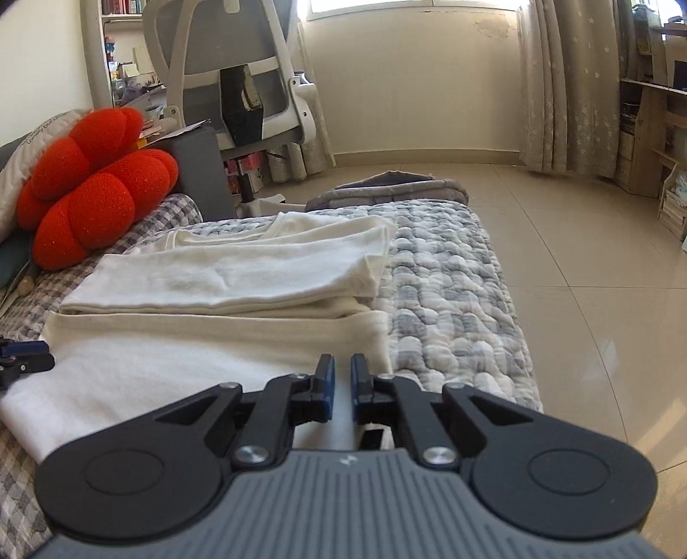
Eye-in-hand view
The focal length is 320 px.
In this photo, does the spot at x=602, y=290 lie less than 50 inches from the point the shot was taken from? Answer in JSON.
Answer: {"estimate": true}
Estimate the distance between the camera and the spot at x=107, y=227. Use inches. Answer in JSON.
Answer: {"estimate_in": 16.3}
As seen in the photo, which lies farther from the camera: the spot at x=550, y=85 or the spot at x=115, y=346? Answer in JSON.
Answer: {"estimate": "spot at x=550, y=85"}
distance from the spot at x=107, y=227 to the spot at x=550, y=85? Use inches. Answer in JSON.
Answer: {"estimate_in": 78.5}
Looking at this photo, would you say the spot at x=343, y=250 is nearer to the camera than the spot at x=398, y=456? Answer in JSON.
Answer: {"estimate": false}
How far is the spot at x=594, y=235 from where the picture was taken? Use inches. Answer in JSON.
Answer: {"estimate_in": 39.2}
